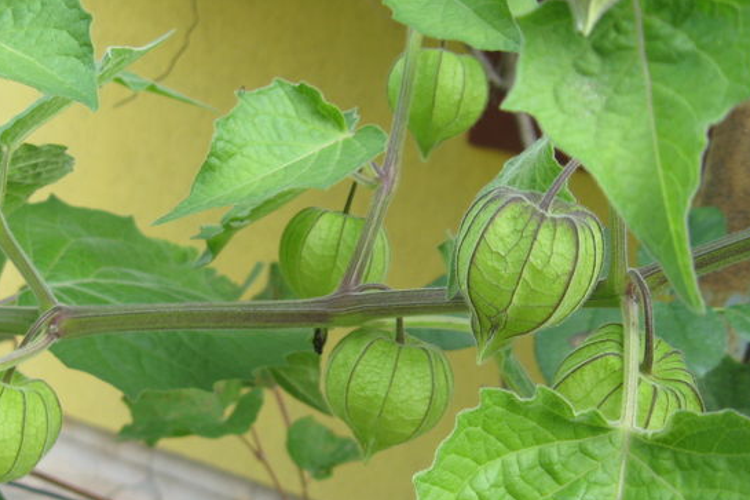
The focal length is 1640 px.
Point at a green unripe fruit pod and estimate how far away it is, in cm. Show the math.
Location: (525, 262)
Opposite edges: (472, 329), (573, 203)
Apparent span = √((573 - 472)² + (329 - 203)²) = 161 px
Real span ≈ 3.5 cm
Depth = focal length · real span / apparent span = 1640 · 3.5 / 161 = 35.7 cm
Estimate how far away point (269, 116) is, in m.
0.41
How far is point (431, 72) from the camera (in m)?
0.47
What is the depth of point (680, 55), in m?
0.28
